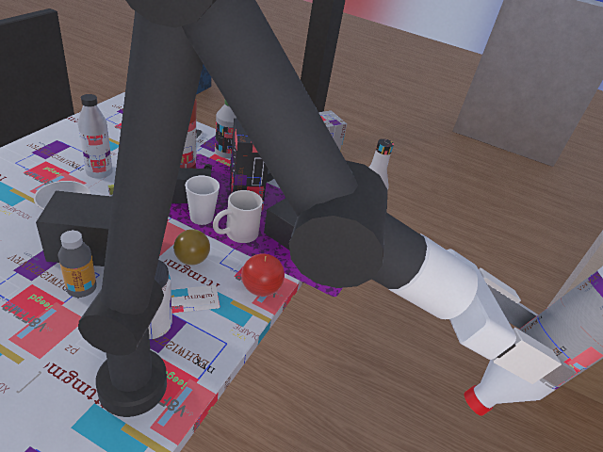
**Question:** The bottle at (558,331) nearer to the lens than the point at (164,393)?
**Answer:** yes

**Question:** Compute the depth of the mug at (240,219) in camera coordinates. Use metres. No need to be exact. Tell me briefly.
**Answer:** About 0.94m.

**Question:** Now determine: the cup at (200,202) or the point at (448,389), which is farther from the camera? Answer in a sentence.
**Answer:** It would be the point at (448,389).

